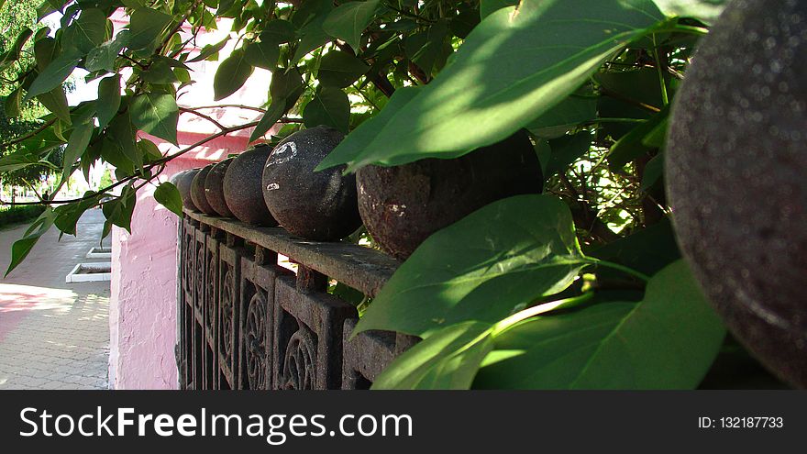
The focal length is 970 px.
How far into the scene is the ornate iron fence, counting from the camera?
1304 millimeters
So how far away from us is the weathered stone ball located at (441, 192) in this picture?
848 millimeters
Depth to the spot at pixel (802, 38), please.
529 millimeters
